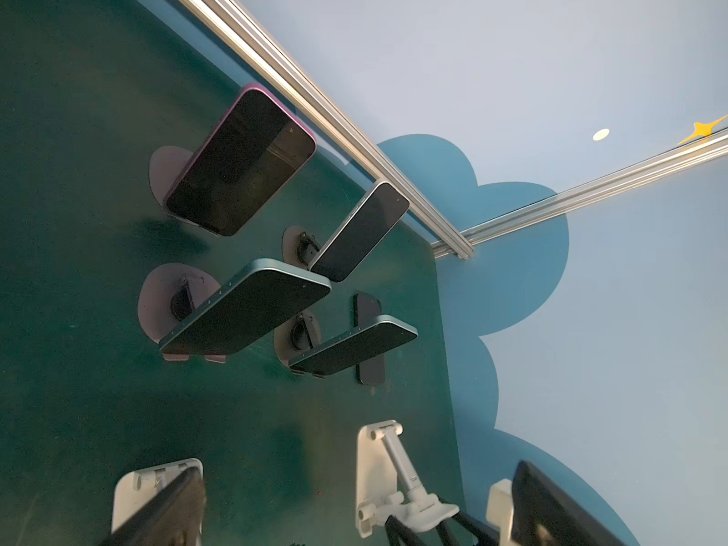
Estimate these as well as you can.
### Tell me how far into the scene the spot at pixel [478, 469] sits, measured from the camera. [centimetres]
I'd say 68.8 cm.

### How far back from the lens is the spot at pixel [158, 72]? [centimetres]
34.8 cm.

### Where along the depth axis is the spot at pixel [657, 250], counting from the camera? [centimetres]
Depth: 62.7 cm.

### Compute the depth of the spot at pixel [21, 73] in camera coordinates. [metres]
That's 0.253 m.

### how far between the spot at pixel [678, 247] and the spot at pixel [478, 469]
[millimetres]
About 591 mm apart.

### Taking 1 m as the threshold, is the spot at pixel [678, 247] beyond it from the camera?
No.

